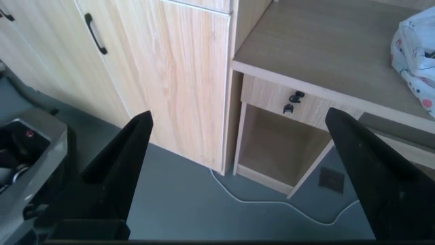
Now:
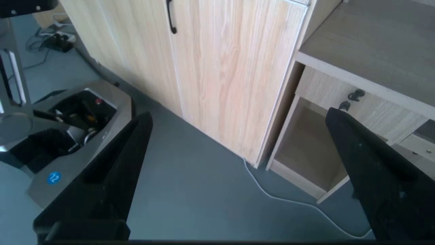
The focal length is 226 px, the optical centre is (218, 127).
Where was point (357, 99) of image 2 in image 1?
[299, 101]
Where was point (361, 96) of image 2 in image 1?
[301, 98]
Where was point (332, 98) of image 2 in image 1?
[276, 102]
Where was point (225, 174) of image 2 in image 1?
[193, 187]
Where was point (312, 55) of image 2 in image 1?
[248, 62]
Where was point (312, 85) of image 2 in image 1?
[254, 91]
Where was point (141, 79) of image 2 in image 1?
[86, 103]
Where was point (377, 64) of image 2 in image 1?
[311, 63]
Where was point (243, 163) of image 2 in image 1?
[210, 172]
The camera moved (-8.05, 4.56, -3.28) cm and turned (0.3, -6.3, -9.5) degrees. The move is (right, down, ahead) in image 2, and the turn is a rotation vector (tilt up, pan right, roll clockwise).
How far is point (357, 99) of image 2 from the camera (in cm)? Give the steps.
In image 1: (299, 101)
Lens distortion: small
Without the rotation = (299, 101) rotated by (-0.3, 6.3, 9.5) degrees = (331, 117)
Parallax in x = 331 - 357 = -26 px
Pixels from centre = 331 - 218 = 113 px
Depth = (focal length * move right - pixels from centre * move ahead) / parallax = (226 * (-8.05) - 113 * (-3.28)) / (-26) = (-1819.3 - (-370.64)) / (-26) = -1448.66 / (-26) = 55.7 cm
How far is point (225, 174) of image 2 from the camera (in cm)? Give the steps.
In image 1: (193, 187)
Lens distortion: small
Without the rotation = (193, 187) rotated by (-0.3, 6.3, 9.5) degrees = (208, 185)
Parallax in x = 208 - 225 = -17 px
Pixels from centre = 208 - 218 = -10 px
Depth = (focal length * move right - pixels from centre * move ahead) / parallax = (226 * (-8.05) - (-10) * (-3.28)) / (-17) = (-1819.3 - 32.8) / (-17) = -1852.1 / (-17) = 108.9 cm
